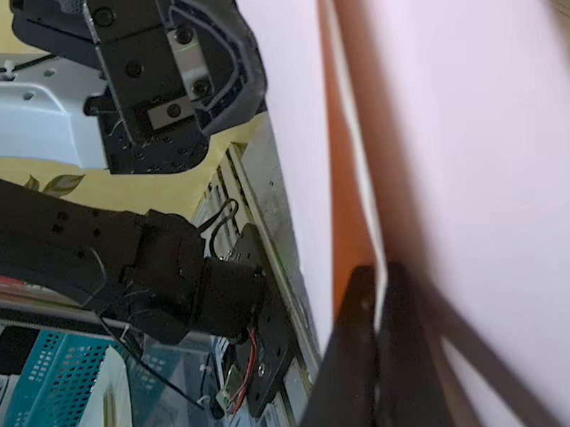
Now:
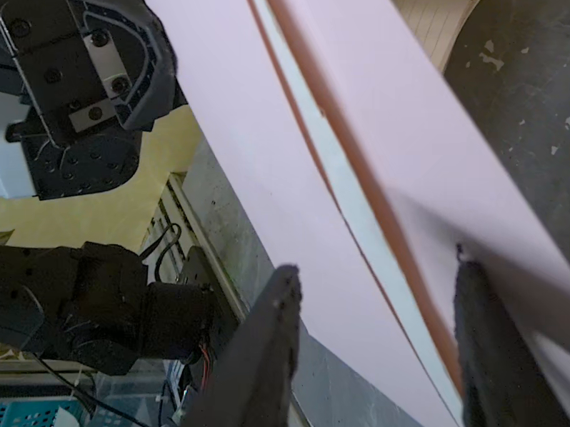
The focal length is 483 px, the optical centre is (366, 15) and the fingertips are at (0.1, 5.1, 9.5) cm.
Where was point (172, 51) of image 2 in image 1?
[264, 74]
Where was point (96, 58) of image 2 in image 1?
[178, 54]
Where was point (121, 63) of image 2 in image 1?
[204, 64]
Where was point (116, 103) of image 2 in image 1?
[197, 106]
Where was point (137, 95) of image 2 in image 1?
[220, 104]
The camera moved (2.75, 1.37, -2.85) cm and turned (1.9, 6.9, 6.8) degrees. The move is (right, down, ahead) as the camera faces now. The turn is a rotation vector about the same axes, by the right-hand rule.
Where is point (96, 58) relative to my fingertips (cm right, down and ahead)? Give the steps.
Match in image 1: (178, 54)
Lens distortion: small
Corrected for the turn = (178, 54) rotated by (-1.9, -6.9, -6.8) degrees = (114, 100)
Shift in y = 100 - 58 = 42 px
Pixels from centre = 100 - 15 = 85 px
Depth = (focal length * move down - pixels from centre * move ahead) / shift = (483 * 1.37 - 85 * (-2.85)) / 42 = (661.71 - (-242.25)) / 42 = 903.96 / 42 = 21.5 cm
Right of the camera = (x - centre x) * depth / focal length = (96 - 366) * 21.5 / 483 = -12.0 cm
Down from the camera = (y - centre y) * depth / focal length = (58 - 15) * 21.5 / 483 = 1.9 cm
Offset = (right, down, depth) - fingertips = (-12.0, 1.9, 21.5) - (0.1, 5.1, 9.5) = (-12.1, -3.2, 12.0) cm
Would the fingertips close on that exact spot? no
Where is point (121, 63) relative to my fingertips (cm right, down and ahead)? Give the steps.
Match in image 1: (204, 64)
Lens distortion: small
Corrected for the turn = (204, 64) rotated by (-1.9, -6.9, -6.8) degrees = (144, 107)
Shift in y = 107 - 63 = 44 px
Pixels from centre = 107 - 15 = 92 px
Depth = (focal length * move down - pixels from centre * move ahead) / shift = (483 * 1.37 - 92 * (-2.85)) / 44 = (661.71 - (-262.2)) / 44 = 923.91 / 44 = 21.0 cm
Right of the camera = (x - centre x) * depth / focal length = (121 - 366) * 21.0 / 483 = -10.7 cm
Down from the camera = (y - centre y) * depth / focal length = (63 - 15) * 21.0 / 483 = 2.1 cm
Offset = (right, down, depth) - fingertips = (-10.7, 2.1, 21.0) - (0.1, 5.1, 9.5) = (-10.8, -3.0, 11.5) cm
Would the fingertips close on that exact spot? no
